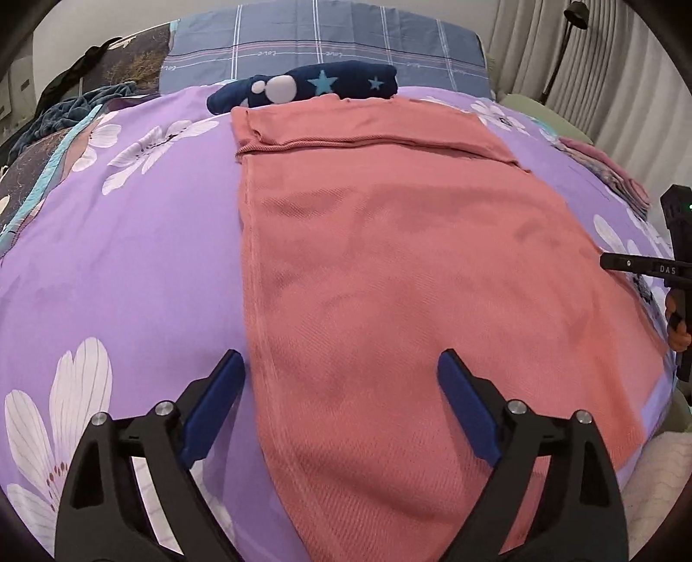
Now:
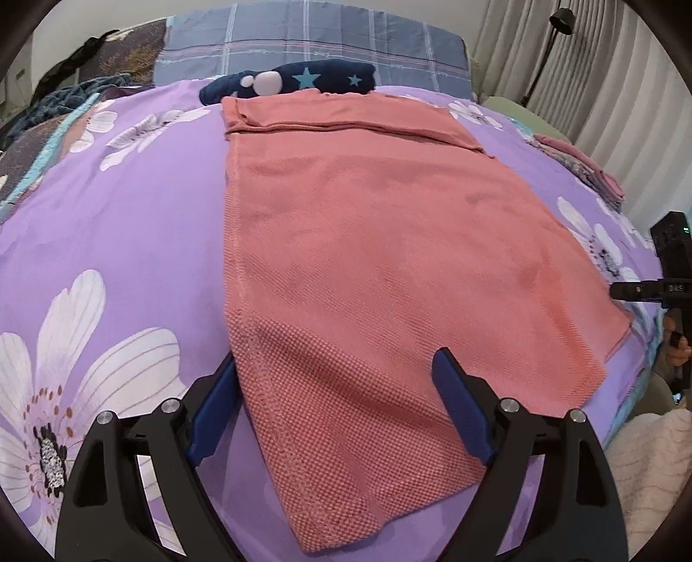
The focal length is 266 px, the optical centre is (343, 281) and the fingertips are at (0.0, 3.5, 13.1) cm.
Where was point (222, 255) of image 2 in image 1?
[240, 314]
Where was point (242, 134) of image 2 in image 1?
[255, 155]
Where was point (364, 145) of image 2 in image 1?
[398, 166]
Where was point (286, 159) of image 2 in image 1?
[308, 187]
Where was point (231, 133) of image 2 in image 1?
[243, 154]
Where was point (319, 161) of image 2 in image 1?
[346, 188]
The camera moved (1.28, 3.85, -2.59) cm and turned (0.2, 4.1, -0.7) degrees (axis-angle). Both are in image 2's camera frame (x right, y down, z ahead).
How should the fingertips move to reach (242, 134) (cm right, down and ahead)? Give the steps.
Match in image 1: (255, 155)
Lens distortion: too large to triangulate
Depth ≈ 22.9 cm
Right of the camera ≈ -10.3 cm
Down from the camera ≈ -15.1 cm
From the fingertips = (right, down, depth) − fingertips = (-10.3, -15.1, 22.9) − (0.0, 3.5, 13.1) = (-10.3, -18.6, 9.8) cm
If I closed now, would that point be between the fingertips? no
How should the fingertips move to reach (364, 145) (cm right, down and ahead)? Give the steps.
Match in image 1: (398, 166)
Lens distortion: too large to triangulate
Depth ≈ 24.3 cm
Right of the camera ≈ 2.1 cm
Down from the camera ≈ -13.6 cm
From the fingertips = (right, down, depth) − fingertips = (2.1, -13.6, 24.3) − (0.0, 3.5, 13.1) = (2.1, -17.1, 11.2) cm
If I closed now, would that point be between the fingertips? no
